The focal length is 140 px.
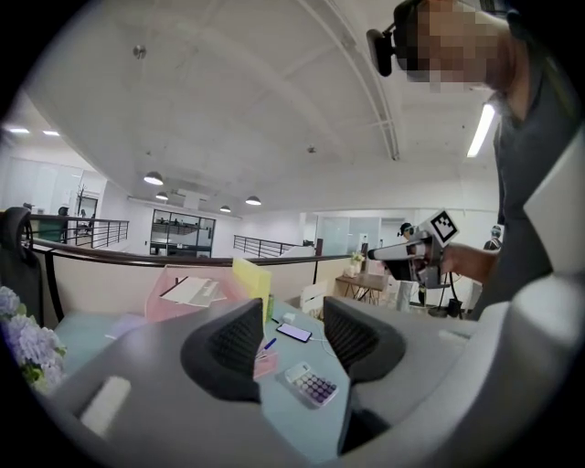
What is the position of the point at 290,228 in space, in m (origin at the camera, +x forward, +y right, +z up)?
(5.114, -0.139, 0.086)

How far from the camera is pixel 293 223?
5.019m

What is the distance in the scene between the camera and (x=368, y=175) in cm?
328.9

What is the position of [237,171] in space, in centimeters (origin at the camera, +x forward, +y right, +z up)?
(464.5, -209.6, 221.9)

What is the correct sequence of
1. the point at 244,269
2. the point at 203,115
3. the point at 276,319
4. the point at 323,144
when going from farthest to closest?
1. the point at 323,144
2. the point at 203,115
3. the point at 276,319
4. the point at 244,269

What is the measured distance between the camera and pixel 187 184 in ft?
17.369

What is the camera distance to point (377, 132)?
7.718 ft

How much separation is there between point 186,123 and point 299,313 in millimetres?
4225

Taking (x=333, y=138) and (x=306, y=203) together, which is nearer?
(x=333, y=138)

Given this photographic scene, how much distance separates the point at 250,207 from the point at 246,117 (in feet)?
14.443

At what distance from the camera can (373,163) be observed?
3.208 m

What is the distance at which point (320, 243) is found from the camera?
13.703 ft

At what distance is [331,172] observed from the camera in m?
3.975

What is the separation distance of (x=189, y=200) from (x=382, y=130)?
22.979 feet

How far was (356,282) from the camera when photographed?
1577 millimetres

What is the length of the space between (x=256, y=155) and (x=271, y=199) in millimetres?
2025

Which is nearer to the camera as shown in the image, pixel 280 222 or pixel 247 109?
pixel 247 109

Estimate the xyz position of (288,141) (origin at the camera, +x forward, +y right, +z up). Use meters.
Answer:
(3.166, -0.143, 2.317)

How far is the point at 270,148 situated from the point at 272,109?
1310 mm

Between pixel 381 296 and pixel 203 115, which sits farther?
pixel 381 296

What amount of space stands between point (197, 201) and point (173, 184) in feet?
4.837

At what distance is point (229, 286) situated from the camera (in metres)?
0.427

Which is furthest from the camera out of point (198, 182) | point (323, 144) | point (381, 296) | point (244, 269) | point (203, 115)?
point (198, 182)
